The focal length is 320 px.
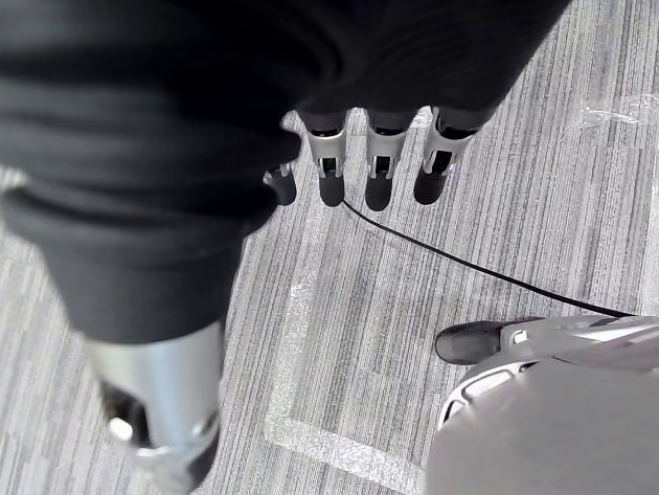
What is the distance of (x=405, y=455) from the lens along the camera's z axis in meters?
0.539

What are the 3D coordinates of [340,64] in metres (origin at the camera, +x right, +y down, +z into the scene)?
(0.002, -0.036, 0.064)

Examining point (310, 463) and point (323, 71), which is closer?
point (323, 71)

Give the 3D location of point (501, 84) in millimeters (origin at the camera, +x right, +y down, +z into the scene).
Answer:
(43, -41, 82)

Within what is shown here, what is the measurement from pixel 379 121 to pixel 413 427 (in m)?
0.564

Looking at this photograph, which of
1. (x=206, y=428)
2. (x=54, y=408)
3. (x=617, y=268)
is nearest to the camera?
(x=206, y=428)

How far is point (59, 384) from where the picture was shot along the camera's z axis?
777 millimetres

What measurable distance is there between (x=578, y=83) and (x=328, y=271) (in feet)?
1.844

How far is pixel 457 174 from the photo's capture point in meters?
0.603

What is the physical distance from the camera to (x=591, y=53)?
22.88 inches

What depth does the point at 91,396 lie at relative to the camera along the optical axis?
0.743 m

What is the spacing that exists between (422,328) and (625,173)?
0.422 meters

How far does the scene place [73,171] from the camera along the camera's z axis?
0.151ft

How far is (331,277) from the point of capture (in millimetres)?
628

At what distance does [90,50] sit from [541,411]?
0.219 meters

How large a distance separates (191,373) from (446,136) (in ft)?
0.384

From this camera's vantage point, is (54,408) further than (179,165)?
Yes

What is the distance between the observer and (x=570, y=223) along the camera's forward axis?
0.545 m

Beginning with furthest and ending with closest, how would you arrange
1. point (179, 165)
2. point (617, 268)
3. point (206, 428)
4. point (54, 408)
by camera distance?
point (54, 408) > point (617, 268) > point (206, 428) > point (179, 165)

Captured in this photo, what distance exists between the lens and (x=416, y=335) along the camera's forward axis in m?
0.568

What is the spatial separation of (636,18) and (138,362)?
0.892 m

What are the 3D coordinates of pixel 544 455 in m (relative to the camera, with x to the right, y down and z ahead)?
(0.099, 0.096, 0.144)

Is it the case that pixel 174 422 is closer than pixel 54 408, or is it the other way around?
pixel 174 422
